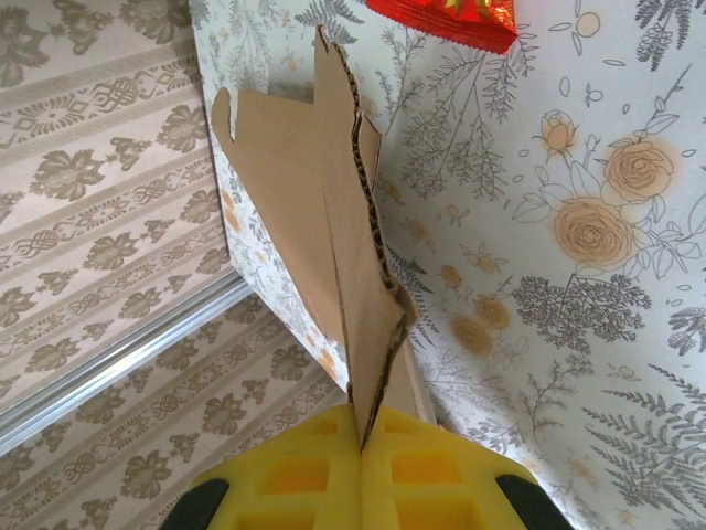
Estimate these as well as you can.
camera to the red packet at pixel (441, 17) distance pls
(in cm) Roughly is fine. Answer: 20 centimeters
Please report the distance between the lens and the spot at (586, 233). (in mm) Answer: 222 millimeters
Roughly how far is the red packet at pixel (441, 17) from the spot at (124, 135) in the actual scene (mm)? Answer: 391 millimeters
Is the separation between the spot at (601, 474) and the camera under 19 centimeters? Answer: no
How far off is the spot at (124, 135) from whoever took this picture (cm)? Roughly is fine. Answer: 46 centimeters
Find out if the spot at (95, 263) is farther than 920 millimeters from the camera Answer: no
